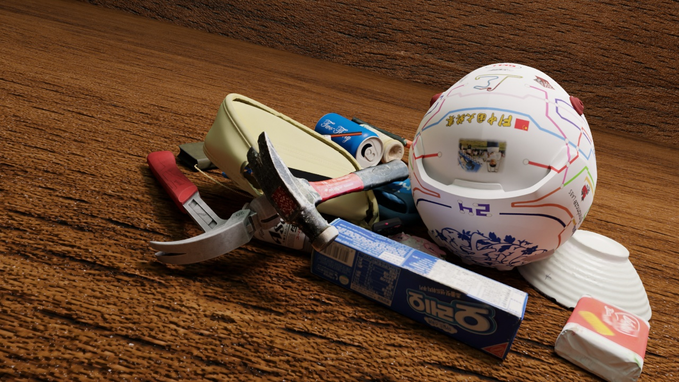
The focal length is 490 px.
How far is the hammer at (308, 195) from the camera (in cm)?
61.9
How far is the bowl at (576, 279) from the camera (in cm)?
66.3
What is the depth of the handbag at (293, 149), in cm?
66.4
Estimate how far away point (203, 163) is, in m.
0.753
